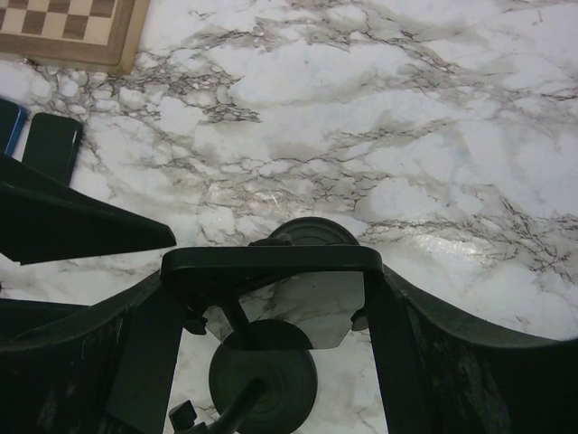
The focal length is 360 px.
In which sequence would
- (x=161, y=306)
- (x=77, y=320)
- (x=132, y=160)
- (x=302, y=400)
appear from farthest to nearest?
(x=132, y=160), (x=302, y=400), (x=161, y=306), (x=77, y=320)

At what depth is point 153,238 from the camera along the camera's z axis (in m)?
0.165

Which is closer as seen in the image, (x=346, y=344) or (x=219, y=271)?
(x=219, y=271)

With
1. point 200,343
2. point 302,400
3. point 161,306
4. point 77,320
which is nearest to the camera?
point 77,320

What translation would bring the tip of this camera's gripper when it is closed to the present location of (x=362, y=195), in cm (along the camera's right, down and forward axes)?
(7.9, -4.3, 21.3)

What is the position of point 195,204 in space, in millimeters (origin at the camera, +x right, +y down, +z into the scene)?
(-107, -16, 396)

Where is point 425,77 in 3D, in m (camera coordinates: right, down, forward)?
(0.138, -0.145, 0.361)

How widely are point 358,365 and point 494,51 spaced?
0.340 m

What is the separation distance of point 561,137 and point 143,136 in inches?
17.28

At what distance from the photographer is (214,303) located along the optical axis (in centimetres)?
13.3

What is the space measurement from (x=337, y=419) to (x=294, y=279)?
0.977 ft

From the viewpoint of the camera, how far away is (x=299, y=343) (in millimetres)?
184

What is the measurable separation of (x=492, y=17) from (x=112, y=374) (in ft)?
1.432

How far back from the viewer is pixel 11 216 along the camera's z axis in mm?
138

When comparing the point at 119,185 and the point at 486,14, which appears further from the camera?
the point at 119,185

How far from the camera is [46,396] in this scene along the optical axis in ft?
0.204

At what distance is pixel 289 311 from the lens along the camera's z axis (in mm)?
143

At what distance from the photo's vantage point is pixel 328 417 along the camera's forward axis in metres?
0.349

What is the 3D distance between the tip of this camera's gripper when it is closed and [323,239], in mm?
203

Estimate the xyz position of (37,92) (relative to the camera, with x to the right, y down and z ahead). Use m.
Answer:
(-0.327, -0.162, 0.451)

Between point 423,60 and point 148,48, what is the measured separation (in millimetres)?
318

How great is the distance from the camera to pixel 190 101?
1.340 ft

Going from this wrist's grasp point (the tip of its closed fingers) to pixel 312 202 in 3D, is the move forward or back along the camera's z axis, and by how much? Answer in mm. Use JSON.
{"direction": "forward", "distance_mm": 222}

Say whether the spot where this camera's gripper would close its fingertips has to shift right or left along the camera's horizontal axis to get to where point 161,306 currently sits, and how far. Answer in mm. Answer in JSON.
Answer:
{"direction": "left", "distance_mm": 36}

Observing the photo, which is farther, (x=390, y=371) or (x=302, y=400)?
(x=302, y=400)

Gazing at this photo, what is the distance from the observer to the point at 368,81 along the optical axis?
371mm

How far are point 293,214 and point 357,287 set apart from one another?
25.7 cm
